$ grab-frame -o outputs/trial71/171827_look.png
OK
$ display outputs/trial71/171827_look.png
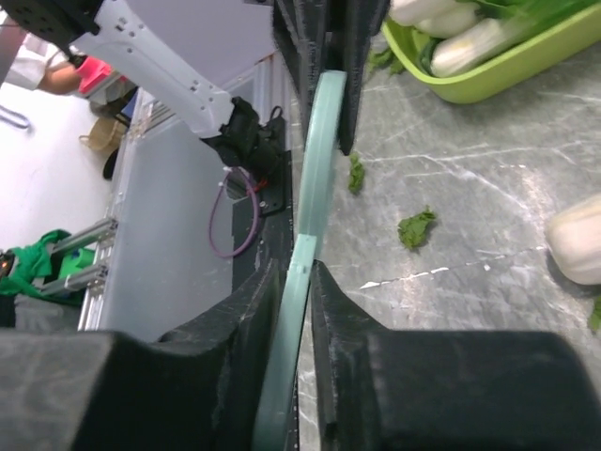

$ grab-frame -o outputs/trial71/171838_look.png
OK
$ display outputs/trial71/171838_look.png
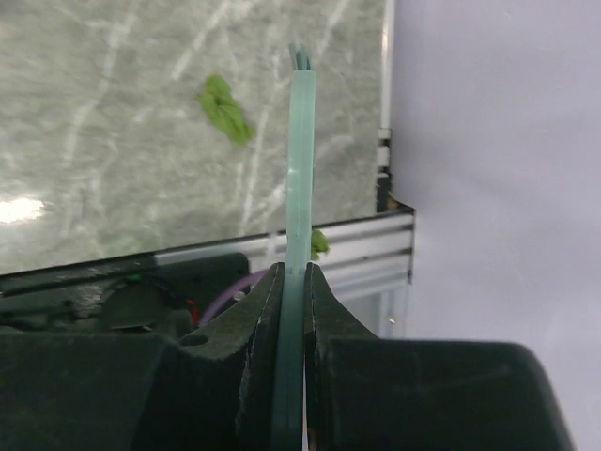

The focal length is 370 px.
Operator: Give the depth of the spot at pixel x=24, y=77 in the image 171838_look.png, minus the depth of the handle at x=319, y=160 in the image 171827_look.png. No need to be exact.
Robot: 10 cm
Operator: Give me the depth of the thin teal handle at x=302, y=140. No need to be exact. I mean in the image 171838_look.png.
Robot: 13 cm
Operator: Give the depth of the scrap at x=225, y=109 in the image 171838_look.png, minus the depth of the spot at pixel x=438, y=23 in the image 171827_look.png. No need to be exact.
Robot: -15 cm
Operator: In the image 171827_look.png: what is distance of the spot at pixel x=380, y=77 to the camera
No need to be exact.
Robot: 60 cm
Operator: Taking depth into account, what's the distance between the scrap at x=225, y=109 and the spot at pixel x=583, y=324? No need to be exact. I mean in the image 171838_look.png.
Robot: 32 cm
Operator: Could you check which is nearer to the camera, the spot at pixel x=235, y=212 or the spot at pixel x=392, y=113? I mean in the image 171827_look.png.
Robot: the spot at pixel x=392, y=113
